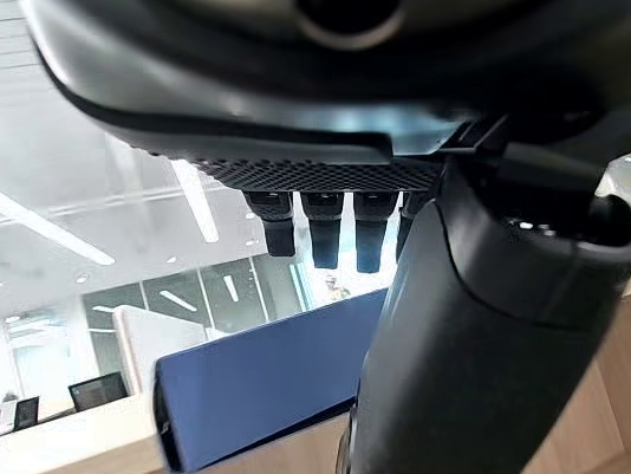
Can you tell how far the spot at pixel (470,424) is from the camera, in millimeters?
64 mm
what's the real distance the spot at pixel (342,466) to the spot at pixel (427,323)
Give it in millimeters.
57 mm
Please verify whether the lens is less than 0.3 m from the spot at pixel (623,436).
no
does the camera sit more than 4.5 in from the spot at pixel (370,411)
no
